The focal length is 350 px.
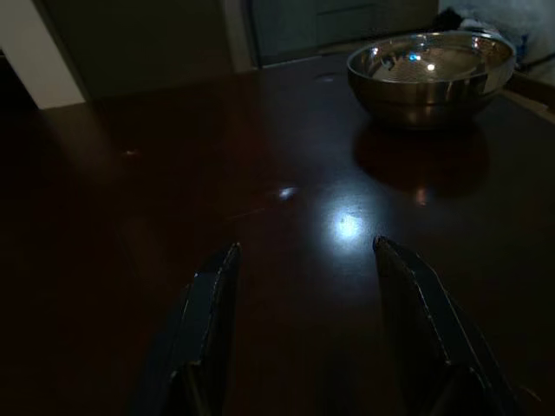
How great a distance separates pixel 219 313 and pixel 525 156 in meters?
0.354

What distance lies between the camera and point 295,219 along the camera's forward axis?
0.302m

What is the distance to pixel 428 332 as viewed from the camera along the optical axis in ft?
0.240

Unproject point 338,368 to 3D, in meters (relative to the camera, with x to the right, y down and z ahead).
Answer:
(0.032, 0.089, 0.194)

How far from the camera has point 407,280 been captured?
8.6 cm

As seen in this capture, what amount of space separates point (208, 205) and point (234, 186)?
35 millimetres

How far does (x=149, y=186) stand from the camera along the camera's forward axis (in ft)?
1.253

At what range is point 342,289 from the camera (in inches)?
9.32

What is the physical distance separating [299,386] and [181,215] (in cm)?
19.6

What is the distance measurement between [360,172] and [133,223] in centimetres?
22.3

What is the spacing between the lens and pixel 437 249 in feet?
0.828

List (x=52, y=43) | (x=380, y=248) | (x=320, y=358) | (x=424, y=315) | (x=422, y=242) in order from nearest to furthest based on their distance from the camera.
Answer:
(x=424, y=315), (x=380, y=248), (x=320, y=358), (x=422, y=242), (x=52, y=43)

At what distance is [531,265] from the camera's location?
229 mm

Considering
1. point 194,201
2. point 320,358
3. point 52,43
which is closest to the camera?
point 320,358

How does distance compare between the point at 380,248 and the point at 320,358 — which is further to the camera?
the point at 320,358

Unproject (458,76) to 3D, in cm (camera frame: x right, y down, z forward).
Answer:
(20.6, -15.1, 40.6)

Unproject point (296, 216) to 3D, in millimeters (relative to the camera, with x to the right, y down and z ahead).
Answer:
(14, 8, 306)

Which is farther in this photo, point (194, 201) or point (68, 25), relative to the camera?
point (68, 25)

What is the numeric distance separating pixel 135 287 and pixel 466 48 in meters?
0.432

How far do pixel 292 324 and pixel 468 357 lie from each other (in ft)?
0.536

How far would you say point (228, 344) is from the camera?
0.084 m

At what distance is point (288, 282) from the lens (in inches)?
9.76

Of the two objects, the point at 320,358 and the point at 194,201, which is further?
the point at 194,201
